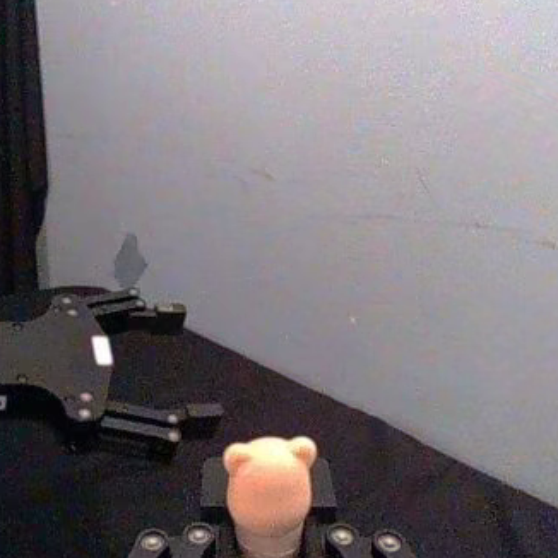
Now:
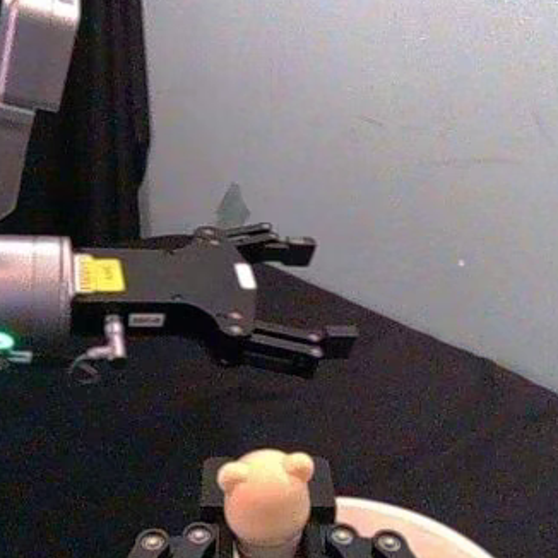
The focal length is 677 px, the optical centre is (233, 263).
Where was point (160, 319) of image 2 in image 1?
[1, 402]
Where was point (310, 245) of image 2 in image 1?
[181, 312]
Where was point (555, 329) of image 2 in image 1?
[442, 389]
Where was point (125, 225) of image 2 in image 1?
[20, 278]
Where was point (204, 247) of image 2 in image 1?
[59, 318]
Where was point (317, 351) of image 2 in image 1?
[175, 435]
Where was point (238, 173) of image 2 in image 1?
[137, 224]
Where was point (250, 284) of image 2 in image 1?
[107, 360]
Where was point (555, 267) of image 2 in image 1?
[440, 327]
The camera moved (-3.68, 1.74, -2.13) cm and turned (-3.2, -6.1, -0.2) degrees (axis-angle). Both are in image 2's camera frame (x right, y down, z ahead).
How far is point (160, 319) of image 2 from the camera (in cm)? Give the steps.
In image 1: (1, 402)
Lens distortion: small
Corrected for the turn = (1, 402) rotated by (3.2, 6.1, 0.2) degrees = (80, 359)
Disparity in x = 80 - 160 = -80 px
Pixels from centre = 80 - 233 = -153 px
Depth = (focal length · move right - pixels from centre · move ahead) / disparity = (677 · (-3.68) - (-153) · (-2.13)) / (-80) = (-2491.36 - 325.89) / (-80) = -2817.25 / (-80) = 35.2 cm
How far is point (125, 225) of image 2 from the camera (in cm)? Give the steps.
In image 1: (20, 278)
Lens distortion: small
Corrected for the turn = (20, 278) rotated by (3.2, 6.1, 0.2) degrees = (97, 240)
Disparity in x = 97 - 125 = -28 px
Pixels from centre = 97 - 233 = -136 px
Depth = (focal length · move right - pixels from centre · move ahead) / disparity = (677 · (-3.68) - (-136) · (-2.13)) / (-28) = (-2491.36 - 289.68) / (-28) = -2781.04 / (-28) = 99.3 cm
